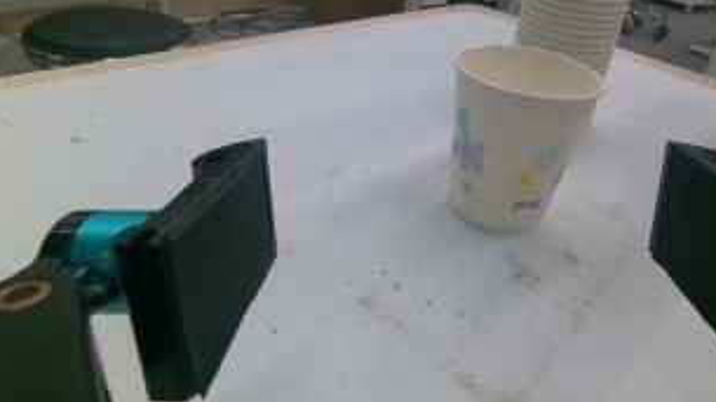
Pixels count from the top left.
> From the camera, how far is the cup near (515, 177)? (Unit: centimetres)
24.2 cm
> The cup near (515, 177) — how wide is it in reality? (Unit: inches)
2.3 in
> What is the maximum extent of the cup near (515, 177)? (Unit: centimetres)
9.9 cm
